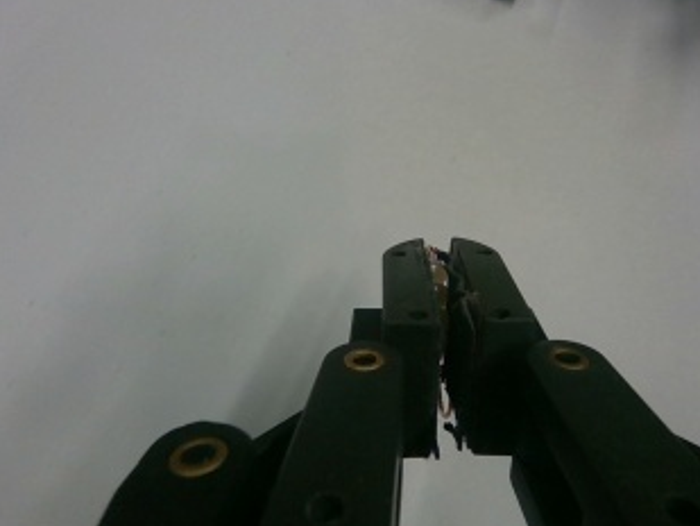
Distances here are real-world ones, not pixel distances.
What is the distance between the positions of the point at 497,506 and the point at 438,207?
0.107 metres

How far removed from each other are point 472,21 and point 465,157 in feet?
0.317

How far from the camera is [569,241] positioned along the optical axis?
0.189 m

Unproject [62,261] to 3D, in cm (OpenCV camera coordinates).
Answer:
(-9.3, 0.0, 16.6)

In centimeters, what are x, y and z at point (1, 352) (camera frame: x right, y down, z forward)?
(-10.1, 2.6, 15.0)

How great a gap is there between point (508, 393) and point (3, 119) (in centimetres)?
20.7

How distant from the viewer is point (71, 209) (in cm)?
17.6

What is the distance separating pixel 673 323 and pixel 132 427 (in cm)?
18.7

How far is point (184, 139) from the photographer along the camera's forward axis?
196 mm

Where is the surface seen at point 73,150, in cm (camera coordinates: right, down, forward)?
(-10.1, -4.1, 18.9)

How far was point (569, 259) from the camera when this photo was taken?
0.185 metres

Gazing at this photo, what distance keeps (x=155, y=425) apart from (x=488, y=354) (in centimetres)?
10.8

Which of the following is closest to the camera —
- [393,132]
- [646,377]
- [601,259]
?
[646,377]

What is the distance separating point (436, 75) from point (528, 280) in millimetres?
111

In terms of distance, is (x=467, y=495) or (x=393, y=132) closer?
(x=467, y=495)

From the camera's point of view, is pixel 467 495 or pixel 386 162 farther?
pixel 386 162

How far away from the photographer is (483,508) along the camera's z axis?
0.139m

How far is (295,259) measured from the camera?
17.4 cm

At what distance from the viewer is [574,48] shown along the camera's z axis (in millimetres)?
252

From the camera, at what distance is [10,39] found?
214 millimetres

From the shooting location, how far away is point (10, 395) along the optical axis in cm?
14.5

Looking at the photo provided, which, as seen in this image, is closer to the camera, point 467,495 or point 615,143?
point 467,495

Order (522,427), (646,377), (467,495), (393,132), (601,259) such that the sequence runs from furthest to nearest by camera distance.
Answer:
(393,132), (601,259), (646,377), (467,495), (522,427)
